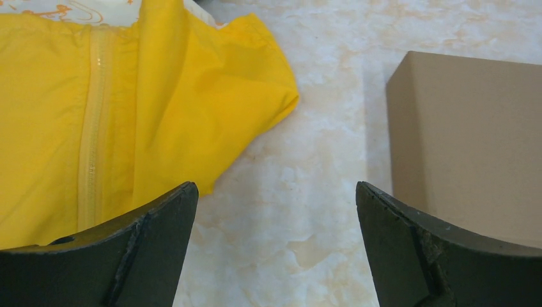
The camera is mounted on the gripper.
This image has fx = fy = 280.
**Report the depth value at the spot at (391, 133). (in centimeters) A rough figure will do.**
About 31 centimeters

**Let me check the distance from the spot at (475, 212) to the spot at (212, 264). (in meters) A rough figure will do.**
About 0.23 meters

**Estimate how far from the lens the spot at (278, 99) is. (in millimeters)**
About 283 millimeters

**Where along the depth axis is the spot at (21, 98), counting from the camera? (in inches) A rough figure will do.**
About 8 inches

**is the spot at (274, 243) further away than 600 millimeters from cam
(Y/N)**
N

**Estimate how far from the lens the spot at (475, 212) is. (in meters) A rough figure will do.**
About 0.22 meters

